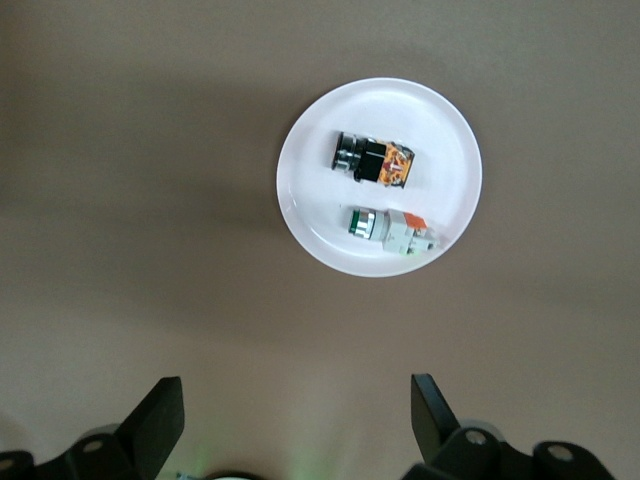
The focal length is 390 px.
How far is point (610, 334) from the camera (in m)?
0.418
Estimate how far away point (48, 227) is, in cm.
40.5
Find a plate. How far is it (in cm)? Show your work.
Location: (450, 140)
Edge pixels: (276, 178), (482, 178)
Size in the image = 482 − 276 = 206 px
True size ≈ 18.6 cm
Depth = focal length × true size / size in the image = 390 × 18.6 / 206 = 35.2 cm
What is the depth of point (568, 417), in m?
0.470
